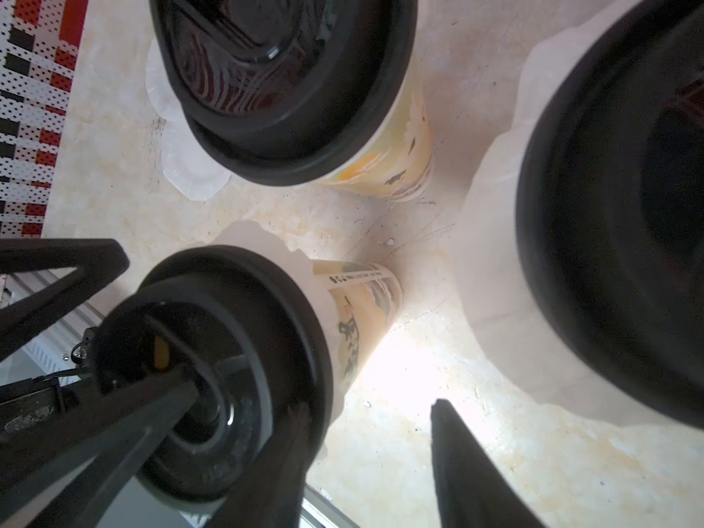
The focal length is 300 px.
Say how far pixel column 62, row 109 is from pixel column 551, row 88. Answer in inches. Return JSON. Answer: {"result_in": 25.5}
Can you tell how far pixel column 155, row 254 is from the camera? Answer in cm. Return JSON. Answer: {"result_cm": 37.5}
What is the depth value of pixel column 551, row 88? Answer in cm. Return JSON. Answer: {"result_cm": 7.3}
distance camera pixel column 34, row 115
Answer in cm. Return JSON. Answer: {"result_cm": 44.4}
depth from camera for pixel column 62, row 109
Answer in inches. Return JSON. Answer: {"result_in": 18.3}
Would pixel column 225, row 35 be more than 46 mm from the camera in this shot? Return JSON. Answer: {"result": true}
